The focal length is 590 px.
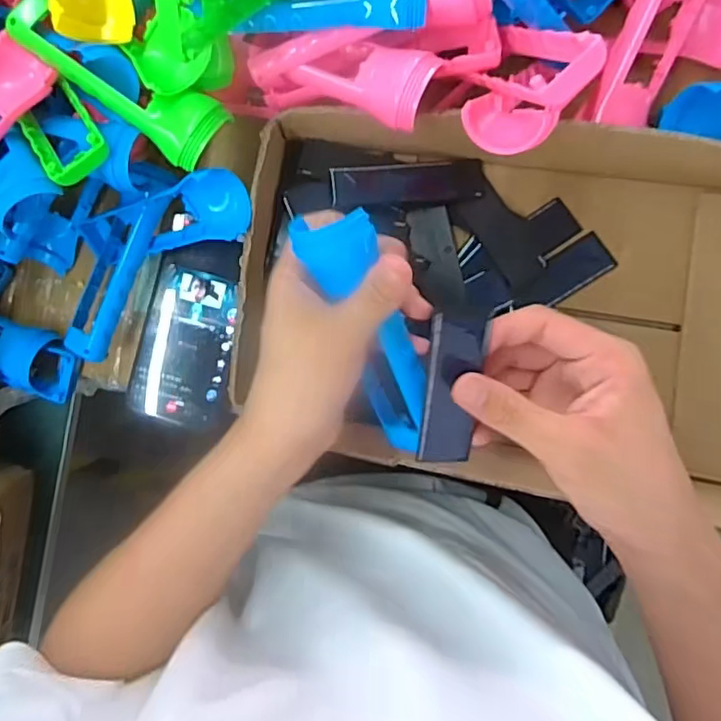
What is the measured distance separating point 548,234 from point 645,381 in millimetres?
164

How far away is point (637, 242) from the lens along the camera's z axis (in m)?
0.453

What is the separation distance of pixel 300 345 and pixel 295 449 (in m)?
0.055

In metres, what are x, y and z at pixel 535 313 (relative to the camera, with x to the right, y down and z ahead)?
(0.087, -0.028, 0.320)

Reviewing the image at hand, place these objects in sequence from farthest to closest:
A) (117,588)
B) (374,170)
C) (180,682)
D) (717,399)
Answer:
(717,399)
(374,170)
(117,588)
(180,682)

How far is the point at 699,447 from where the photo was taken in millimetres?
524

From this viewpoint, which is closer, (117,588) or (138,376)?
(117,588)

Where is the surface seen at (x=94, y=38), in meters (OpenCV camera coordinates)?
(-0.167, -0.203, 0.320)

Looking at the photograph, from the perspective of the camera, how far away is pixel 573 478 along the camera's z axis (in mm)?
320

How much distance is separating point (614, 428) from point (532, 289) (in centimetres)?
15.6

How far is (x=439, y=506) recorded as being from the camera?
0.496 metres

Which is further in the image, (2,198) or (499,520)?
(499,520)

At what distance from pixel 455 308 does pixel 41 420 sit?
39.9cm

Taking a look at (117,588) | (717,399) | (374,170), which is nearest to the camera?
(117,588)

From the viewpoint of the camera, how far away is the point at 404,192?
0.426 meters

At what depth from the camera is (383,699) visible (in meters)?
0.312

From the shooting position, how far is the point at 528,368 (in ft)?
1.180

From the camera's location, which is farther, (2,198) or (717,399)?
(717,399)

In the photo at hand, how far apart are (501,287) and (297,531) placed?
232 mm

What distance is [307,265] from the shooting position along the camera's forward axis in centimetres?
31.4

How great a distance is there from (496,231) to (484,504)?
22.9 centimetres

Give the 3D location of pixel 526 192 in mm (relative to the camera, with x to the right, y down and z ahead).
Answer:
(121, -129, 446)

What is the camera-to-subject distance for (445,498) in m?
0.520
